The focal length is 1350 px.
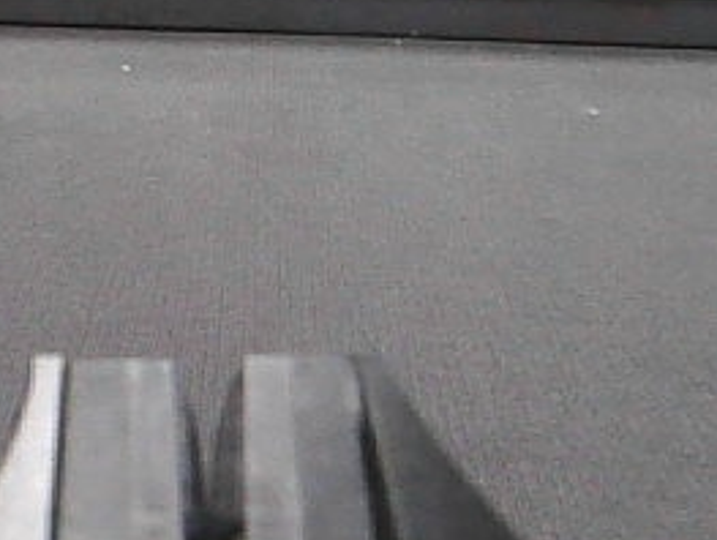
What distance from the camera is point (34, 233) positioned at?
0.606 metres

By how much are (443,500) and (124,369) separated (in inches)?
1.08

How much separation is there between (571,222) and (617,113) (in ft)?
0.636

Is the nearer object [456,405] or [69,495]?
[69,495]

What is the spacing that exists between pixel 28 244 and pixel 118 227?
0.148 feet

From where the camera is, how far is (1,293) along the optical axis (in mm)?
544

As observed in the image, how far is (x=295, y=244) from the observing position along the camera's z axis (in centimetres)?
61.1

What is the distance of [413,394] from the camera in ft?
1.616

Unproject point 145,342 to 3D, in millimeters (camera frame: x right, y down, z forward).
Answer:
(-81, 28, 514)

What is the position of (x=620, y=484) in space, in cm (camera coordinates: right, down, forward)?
(8.0, 6.6, 44.9)

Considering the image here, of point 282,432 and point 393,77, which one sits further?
point 393,77

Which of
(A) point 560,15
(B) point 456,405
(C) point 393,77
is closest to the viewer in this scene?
(B) point 456,405

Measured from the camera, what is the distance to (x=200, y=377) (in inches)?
19.43

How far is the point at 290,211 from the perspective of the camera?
650 mm

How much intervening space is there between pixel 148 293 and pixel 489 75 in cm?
40.7

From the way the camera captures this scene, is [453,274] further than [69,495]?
Yes

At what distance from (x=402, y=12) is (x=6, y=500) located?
0.913 metres

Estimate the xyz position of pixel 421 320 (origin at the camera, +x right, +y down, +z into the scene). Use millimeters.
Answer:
(24, 20, 549)

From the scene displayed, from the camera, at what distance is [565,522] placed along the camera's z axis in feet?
1.397

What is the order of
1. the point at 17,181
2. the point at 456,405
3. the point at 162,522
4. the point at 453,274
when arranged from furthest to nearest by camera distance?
the point at 17,181 > the point at 453,274 > the point at 456,405 > the point at 162,522

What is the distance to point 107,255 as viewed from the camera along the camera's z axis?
1.932 ft

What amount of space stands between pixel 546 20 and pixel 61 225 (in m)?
0.487

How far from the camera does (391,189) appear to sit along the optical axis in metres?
0.685
